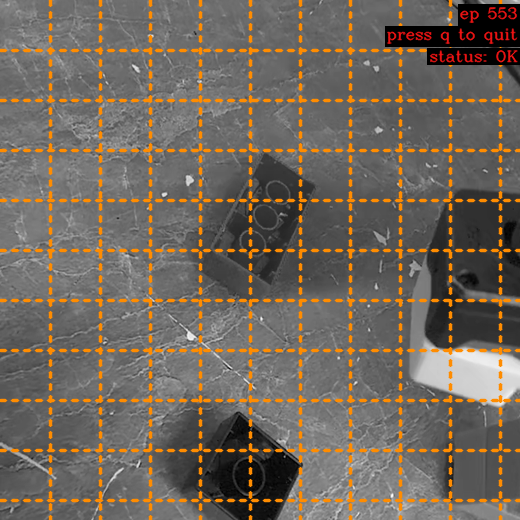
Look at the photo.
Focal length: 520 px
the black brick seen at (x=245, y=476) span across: 3.5 cm
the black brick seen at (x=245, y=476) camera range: 19.5 cm
